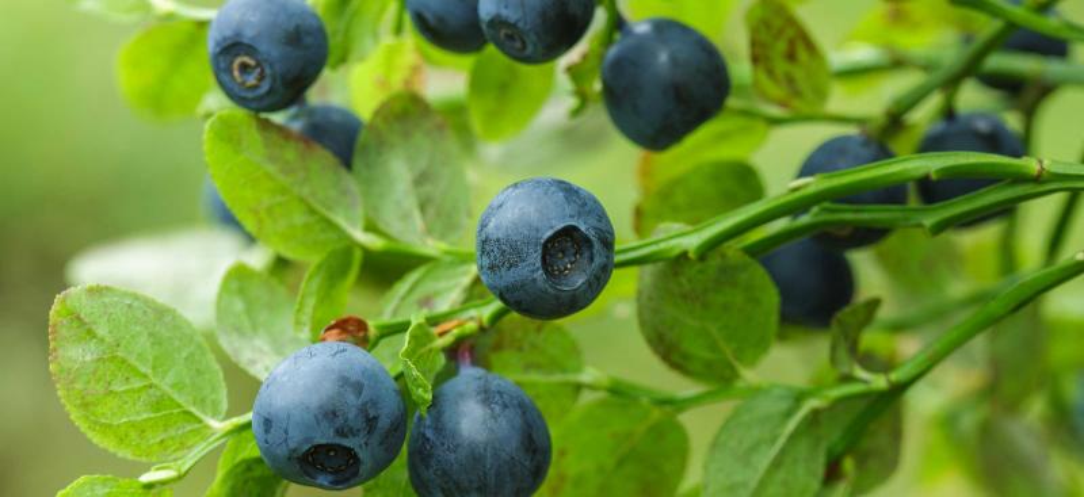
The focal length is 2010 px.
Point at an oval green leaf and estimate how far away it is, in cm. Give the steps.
Location: (133, 373)
Edge pixels: (56, 301), (205, 438)
Span in pixels = sqrt((205 - 56)^2 + (438 - 301)^2) = 202 px
True span ≈ 1.2 cm
Distance from the camera = focal length * true span / span in pixels = 2010 * 1.2 / 202 = 11.9 cm
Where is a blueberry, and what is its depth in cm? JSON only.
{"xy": [329, 417], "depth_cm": 11.0}
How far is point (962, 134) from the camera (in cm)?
14.9
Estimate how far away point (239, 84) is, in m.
0.13
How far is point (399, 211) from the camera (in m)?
0.13
